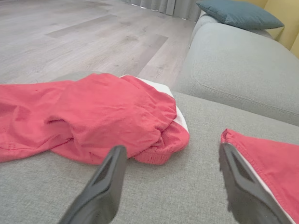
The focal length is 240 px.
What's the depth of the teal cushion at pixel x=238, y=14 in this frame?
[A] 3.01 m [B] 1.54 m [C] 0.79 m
B

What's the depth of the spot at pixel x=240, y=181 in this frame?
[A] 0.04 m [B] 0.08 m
B

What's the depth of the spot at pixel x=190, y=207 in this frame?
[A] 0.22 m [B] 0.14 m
A

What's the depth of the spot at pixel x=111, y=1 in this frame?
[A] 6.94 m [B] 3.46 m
B

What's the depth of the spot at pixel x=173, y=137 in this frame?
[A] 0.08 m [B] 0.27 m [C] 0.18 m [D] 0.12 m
B

